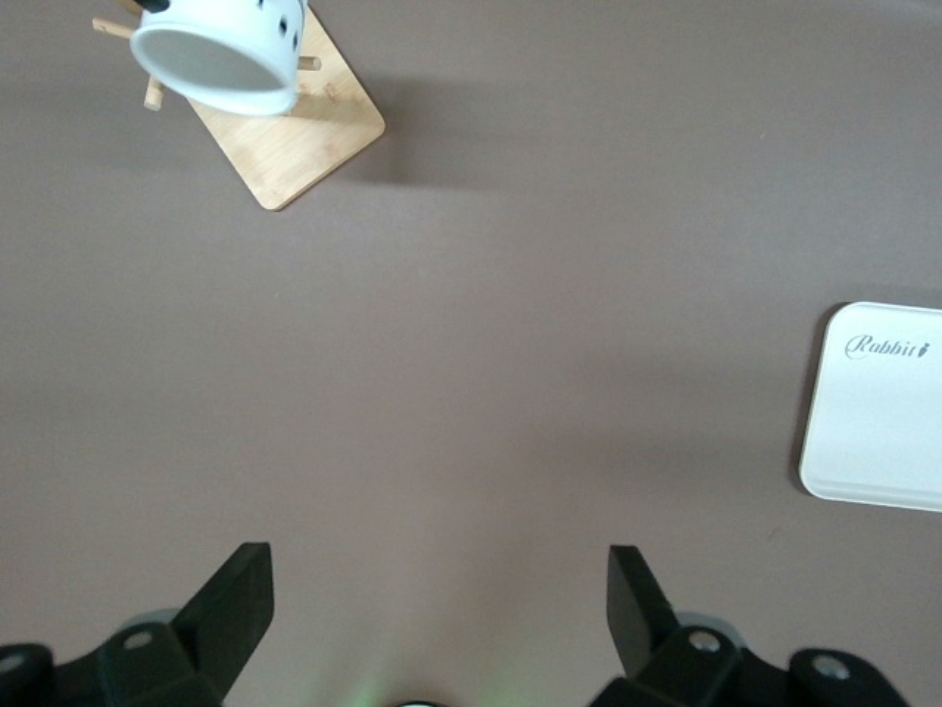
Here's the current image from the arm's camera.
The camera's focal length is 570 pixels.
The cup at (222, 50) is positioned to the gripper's left.
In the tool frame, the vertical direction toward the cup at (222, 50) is up.
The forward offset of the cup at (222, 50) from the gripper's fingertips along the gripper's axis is 195mm.
